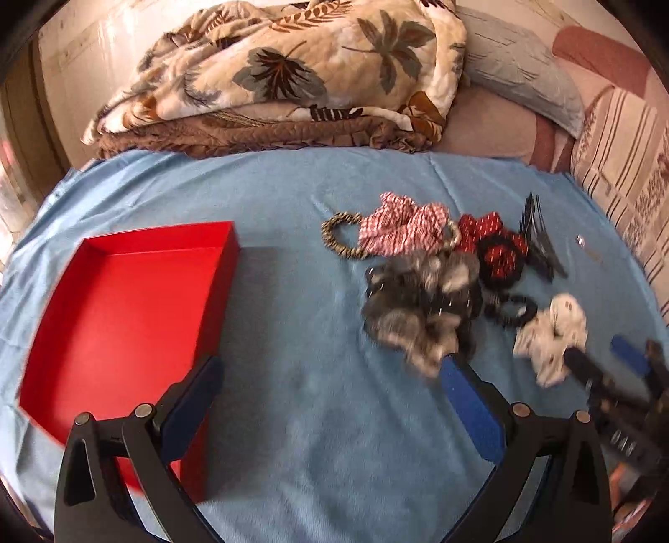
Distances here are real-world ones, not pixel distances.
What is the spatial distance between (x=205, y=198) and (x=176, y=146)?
0.20 m

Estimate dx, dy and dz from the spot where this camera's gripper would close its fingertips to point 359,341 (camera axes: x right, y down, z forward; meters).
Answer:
(0.021, 0.011, 0.062)

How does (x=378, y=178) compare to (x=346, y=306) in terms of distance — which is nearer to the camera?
(x=346, y=306)

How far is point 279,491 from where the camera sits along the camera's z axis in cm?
12.1

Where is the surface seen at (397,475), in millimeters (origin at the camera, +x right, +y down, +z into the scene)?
(42, 127, 129)

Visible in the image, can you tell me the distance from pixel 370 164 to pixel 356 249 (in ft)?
0.61

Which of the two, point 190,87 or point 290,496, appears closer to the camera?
point 290,496

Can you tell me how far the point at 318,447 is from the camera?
0.14m

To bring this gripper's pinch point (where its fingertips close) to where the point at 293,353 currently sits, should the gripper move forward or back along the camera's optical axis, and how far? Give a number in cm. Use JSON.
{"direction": "forward", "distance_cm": 5.5}

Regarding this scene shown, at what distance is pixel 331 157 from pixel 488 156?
0.34m

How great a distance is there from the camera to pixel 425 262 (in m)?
0.19

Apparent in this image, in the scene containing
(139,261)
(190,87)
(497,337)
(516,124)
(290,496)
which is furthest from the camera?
(516,124)

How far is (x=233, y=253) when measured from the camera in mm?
227

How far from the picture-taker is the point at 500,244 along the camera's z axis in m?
0.21

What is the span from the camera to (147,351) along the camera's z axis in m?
0.17

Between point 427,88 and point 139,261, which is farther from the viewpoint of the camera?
point 427,88

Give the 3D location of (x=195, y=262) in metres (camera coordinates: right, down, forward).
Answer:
(-0.137, -0.019, 0.232)

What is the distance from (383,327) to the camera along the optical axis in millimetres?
155

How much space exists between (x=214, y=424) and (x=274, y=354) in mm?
71

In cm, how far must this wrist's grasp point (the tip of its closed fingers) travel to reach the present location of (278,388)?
6.8

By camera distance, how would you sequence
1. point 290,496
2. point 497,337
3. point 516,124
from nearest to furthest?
point 290,496 < point 497,337 < point 516,124

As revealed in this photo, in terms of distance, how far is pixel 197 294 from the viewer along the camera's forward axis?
209 mm

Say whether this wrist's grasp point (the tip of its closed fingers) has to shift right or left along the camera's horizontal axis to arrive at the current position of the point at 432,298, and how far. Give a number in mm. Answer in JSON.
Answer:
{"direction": "right", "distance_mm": 71}

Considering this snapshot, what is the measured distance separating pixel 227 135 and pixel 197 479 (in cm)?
46.9

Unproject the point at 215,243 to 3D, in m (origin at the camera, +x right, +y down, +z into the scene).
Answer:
(-0.117, -0.038, 0.238)

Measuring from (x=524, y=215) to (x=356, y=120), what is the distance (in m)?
0.30

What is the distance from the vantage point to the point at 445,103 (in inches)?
12.65
